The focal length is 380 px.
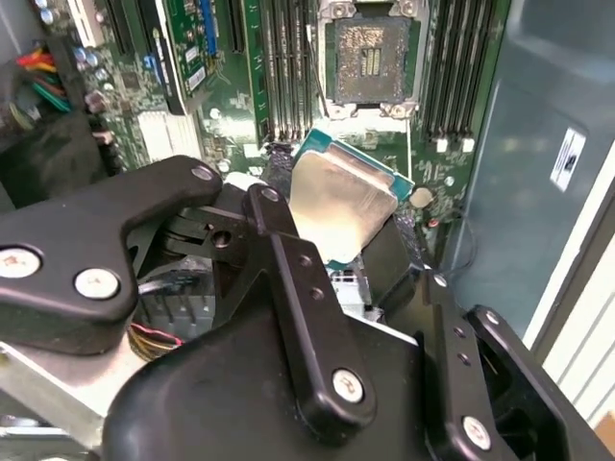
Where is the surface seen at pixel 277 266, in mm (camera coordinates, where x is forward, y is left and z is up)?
(80, 6, -8)

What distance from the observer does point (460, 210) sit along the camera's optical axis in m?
0.341

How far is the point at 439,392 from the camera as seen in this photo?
7.3cm

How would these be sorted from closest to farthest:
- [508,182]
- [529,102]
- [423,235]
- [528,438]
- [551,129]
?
1. [528,438]
2. [551,129]
3. [529,102]
4. [508,182]
5. [423,235]

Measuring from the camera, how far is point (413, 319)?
0.108m

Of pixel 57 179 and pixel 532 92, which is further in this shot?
pixel 57 179

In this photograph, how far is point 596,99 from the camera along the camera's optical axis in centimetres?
17.5

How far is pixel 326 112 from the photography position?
0.957 ft

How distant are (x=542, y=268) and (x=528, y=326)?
0.035m

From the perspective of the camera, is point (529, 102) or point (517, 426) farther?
point (529, 102)

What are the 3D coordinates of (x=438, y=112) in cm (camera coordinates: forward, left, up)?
(29.2, -10.2, 8.9)

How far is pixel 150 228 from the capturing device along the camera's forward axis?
0.280 ft

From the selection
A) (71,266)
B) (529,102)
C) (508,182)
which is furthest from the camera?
(508,182)

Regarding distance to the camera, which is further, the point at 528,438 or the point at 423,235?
the point at 423,235

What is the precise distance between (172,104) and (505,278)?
0.245 m

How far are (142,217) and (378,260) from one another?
0.092m

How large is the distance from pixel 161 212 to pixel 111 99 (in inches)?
10.39

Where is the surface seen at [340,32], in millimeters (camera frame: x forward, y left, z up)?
(262, -24, 136)

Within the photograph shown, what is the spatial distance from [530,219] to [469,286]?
119 millimetres

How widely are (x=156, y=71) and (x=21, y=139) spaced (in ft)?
0.325

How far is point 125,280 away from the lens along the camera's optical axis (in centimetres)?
6.4

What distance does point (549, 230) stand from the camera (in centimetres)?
20.9

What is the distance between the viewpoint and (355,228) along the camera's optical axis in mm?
150
